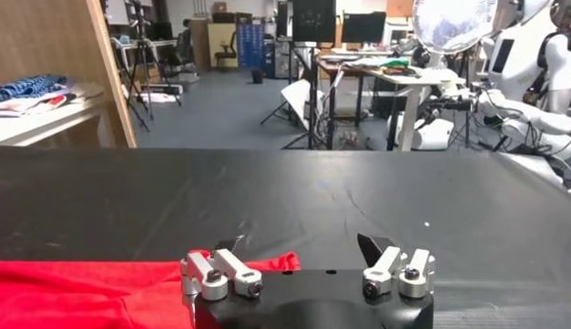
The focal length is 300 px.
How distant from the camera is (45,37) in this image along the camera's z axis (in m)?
1.278

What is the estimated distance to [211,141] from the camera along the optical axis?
296.9 centimetres

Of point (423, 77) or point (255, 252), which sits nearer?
point (255, 252)

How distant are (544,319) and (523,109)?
1.375m

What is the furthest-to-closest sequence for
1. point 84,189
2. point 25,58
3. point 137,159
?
point 25,58
point 137,159
point 84,189

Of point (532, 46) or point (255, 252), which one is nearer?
point (255, 252)

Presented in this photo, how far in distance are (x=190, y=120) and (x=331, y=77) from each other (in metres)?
2.064

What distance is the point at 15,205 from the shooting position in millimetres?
436

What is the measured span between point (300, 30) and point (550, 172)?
1866mm

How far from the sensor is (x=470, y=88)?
1356 mm

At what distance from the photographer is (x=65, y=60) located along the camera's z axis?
132.5cm

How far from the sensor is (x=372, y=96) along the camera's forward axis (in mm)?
3988

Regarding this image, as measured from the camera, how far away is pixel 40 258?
336mm

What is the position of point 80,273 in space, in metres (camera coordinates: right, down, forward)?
(-0.211, 0.113, 0.306)

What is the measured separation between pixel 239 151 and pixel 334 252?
331 millimetres

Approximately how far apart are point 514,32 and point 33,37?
2230 mm

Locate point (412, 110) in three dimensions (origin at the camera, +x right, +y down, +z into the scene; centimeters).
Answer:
(67.8, -28.5, 159.0)

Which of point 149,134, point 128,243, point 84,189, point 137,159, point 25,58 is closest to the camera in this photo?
point 128,243

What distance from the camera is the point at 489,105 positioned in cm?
131.9

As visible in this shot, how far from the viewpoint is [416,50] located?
2572mm

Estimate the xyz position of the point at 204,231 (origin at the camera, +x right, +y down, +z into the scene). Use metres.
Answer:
(-0.103, 0.085, 0.379)

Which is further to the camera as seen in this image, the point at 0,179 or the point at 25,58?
the point at 25,58

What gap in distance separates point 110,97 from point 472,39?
1.510 m
